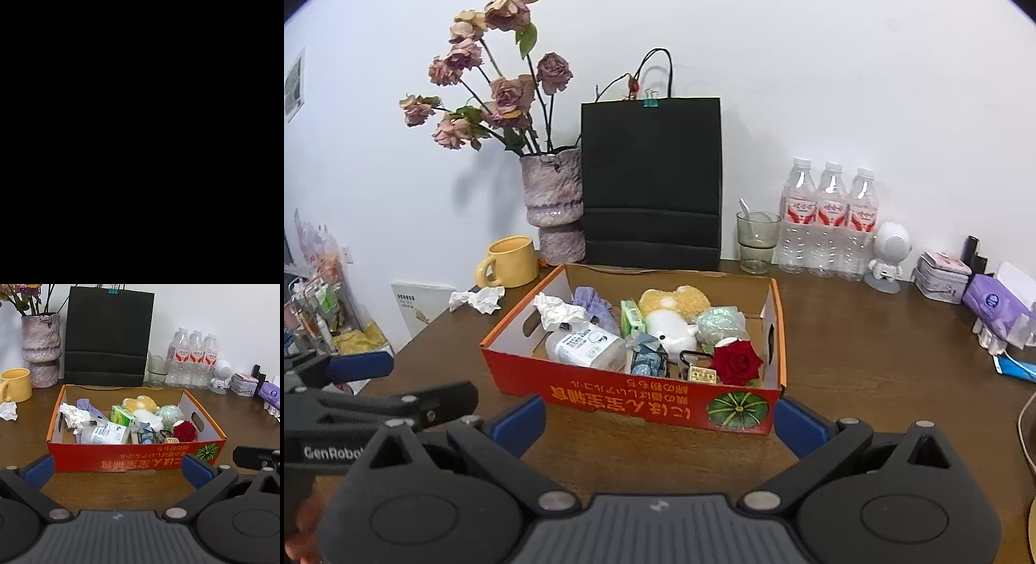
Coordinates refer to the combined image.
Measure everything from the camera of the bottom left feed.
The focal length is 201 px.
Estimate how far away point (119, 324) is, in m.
0.563
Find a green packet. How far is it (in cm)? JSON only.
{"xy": [122, 415], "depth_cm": 44.0}
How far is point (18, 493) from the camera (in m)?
0.068
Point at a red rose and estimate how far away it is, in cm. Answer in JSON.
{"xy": [184, 431], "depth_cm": 42.8}
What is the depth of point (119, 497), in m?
0.304
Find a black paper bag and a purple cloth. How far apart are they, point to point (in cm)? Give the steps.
Black paper bag: at (109, 337), depth ≈ 57.8 cm
Purple cloth: at (90, 408), depth ≈ 48.6 cm
Gap across the image ≈ 21.6 cm
Depth gap = 57.8 − 48.6 = 9.2 cm
Total distance = √(gap across the image² + depth gap²) = √(21.6² + 9.2²) = 23.5 cm
